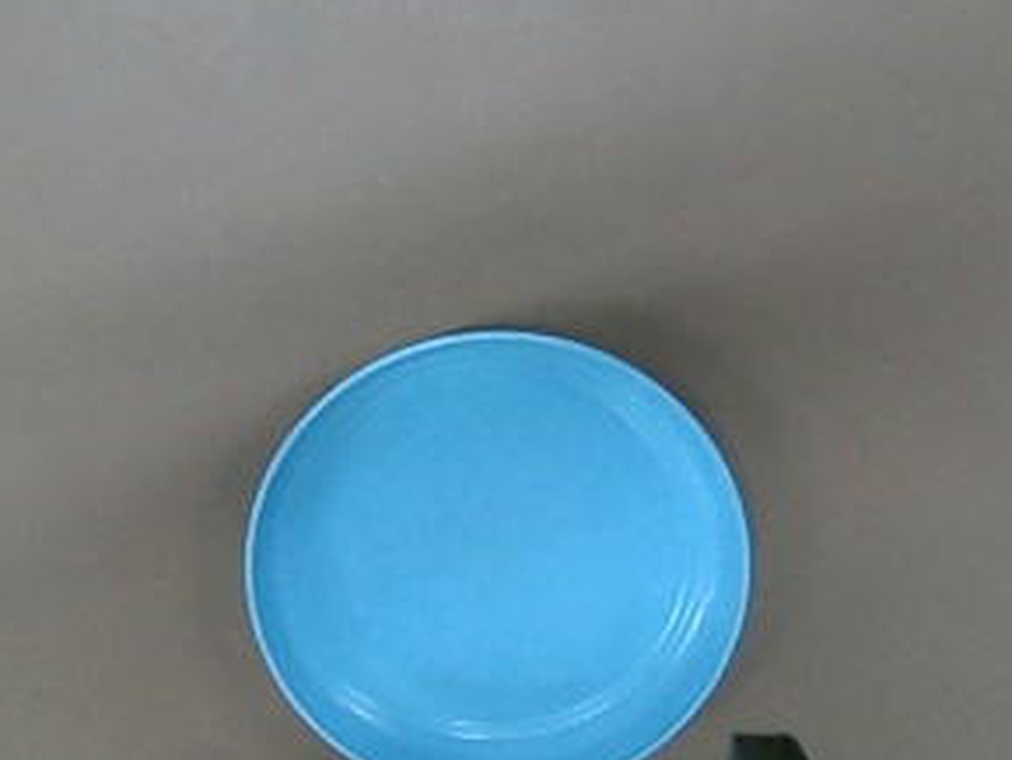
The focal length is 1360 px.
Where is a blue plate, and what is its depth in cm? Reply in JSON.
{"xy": [495, 562], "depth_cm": 54.7}
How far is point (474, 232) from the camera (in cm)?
53.1
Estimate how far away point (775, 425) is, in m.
0.544
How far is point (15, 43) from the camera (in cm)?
51.9
